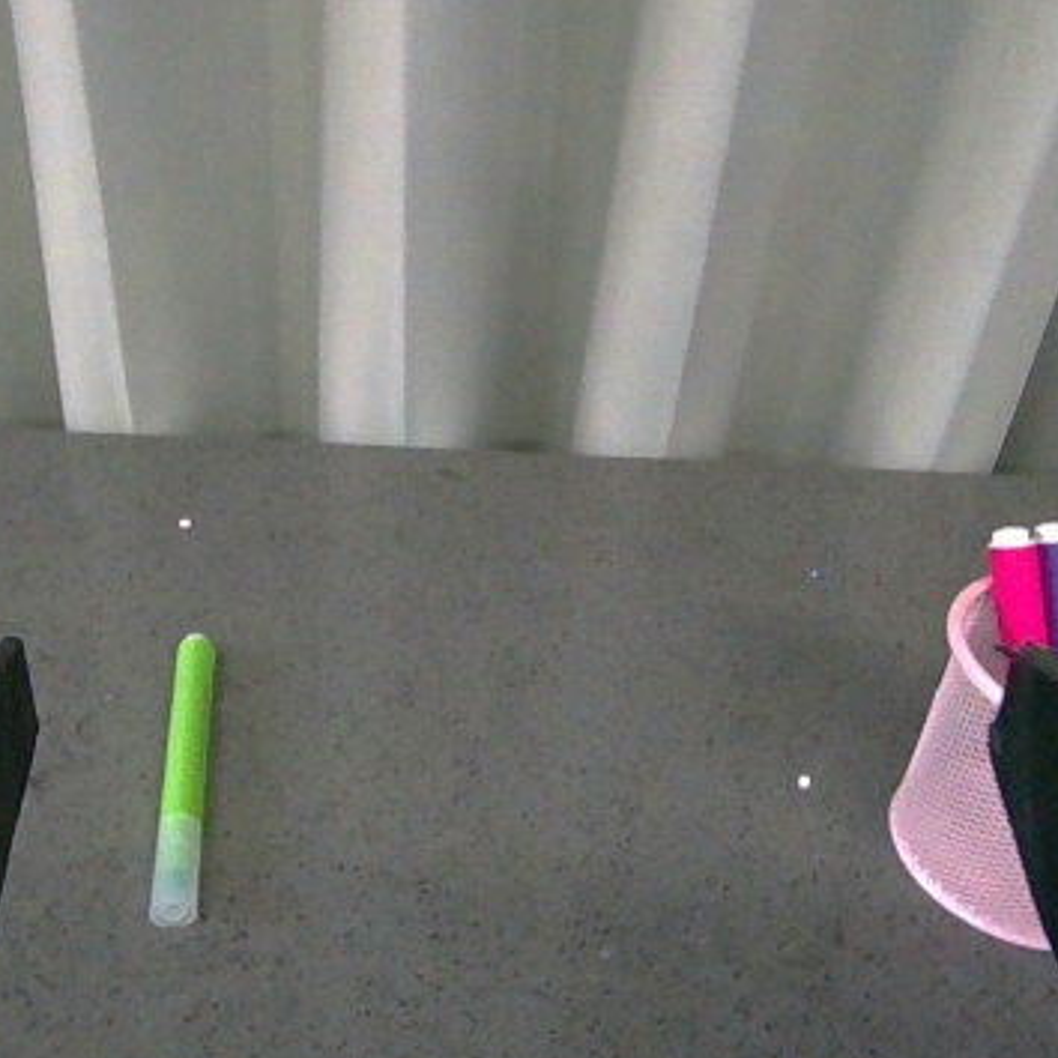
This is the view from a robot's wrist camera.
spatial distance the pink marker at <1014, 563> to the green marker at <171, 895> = 29.9 centimeters
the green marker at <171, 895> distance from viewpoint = 40.6 centimeters
